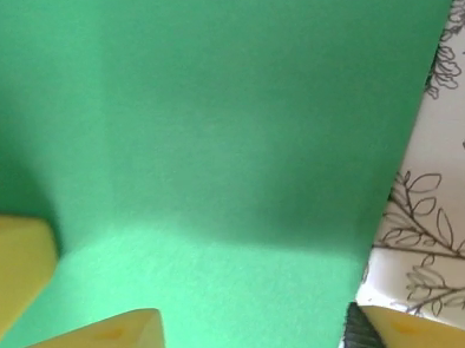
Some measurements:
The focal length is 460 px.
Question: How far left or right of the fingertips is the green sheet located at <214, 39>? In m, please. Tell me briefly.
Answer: 0.009 m left or so.

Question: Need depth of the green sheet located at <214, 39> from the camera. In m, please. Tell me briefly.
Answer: Looks like 0.096 m.

